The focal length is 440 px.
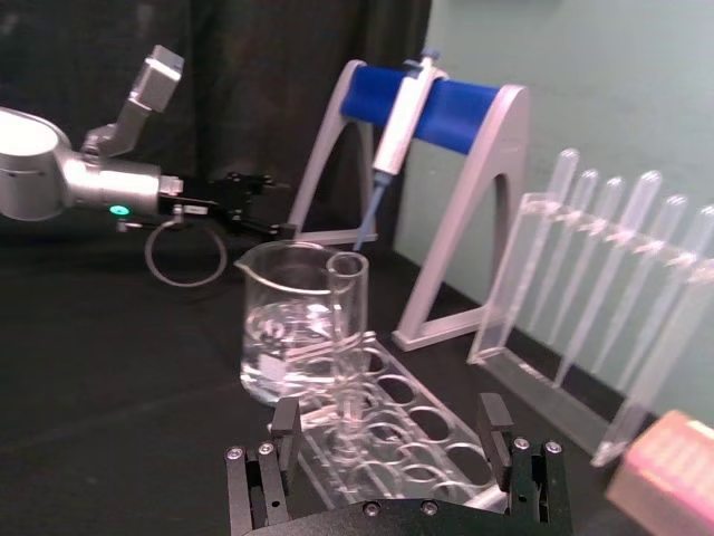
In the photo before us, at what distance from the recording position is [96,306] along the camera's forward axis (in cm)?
45.6

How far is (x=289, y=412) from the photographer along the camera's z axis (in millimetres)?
151

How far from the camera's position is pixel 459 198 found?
0.428m

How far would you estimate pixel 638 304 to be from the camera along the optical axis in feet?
2.334

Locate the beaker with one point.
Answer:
[285,324]

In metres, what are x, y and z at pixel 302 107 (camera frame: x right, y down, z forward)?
(-0.116, -0.349, 0.951)

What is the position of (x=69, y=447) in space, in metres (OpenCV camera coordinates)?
(-0.202, 0.126, 0.306)

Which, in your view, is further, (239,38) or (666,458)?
(239,38)

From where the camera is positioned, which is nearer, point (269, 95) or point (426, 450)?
point (426, 450)

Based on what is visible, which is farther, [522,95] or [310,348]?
[522,95]

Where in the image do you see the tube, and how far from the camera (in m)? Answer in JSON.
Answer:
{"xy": [345, 324], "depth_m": 0.310}

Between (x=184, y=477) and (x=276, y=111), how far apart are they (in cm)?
79.0

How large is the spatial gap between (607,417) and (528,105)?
0.316 m

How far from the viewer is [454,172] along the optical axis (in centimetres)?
97.6

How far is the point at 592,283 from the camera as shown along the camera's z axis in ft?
2.515

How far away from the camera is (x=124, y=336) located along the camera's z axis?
0.422 metres

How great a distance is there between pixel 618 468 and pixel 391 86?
0.465 metres

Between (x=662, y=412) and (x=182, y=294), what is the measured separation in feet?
2.508

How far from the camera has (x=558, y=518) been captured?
4.55 inches
